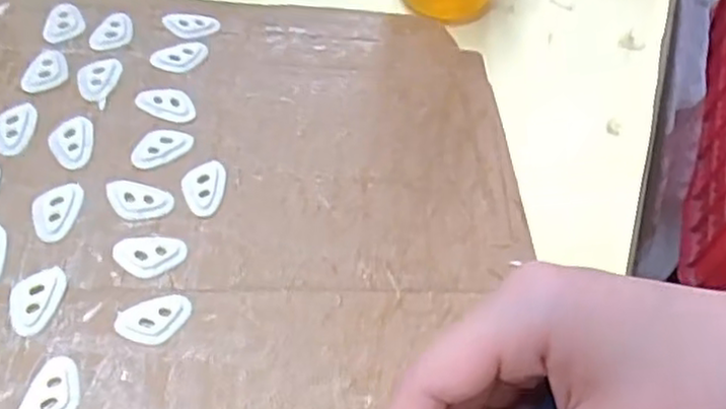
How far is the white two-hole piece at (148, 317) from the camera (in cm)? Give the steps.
Edge pixels: (118, 335), (191, 303)
Physical size ≈ 2.8 cm
Apparent size = √((191 − 118)² + (335 − 303)²) = 80 px
Focal length ≈ 750 px
Depth = focal length × physical size / apparent size = 750 × 2.8 / 80 = 26.2 cm
